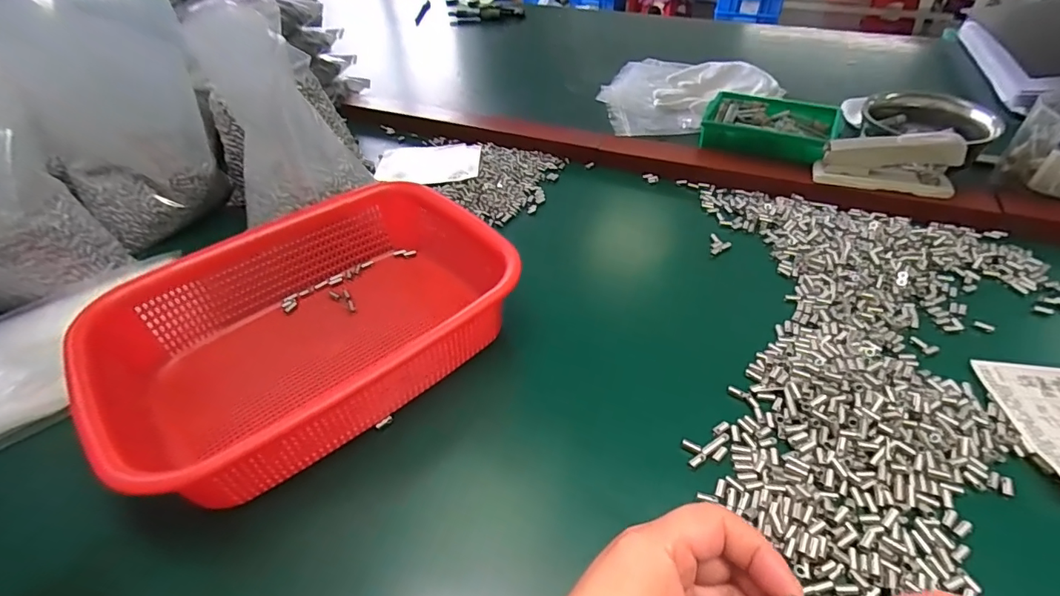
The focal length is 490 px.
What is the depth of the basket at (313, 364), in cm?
38.8
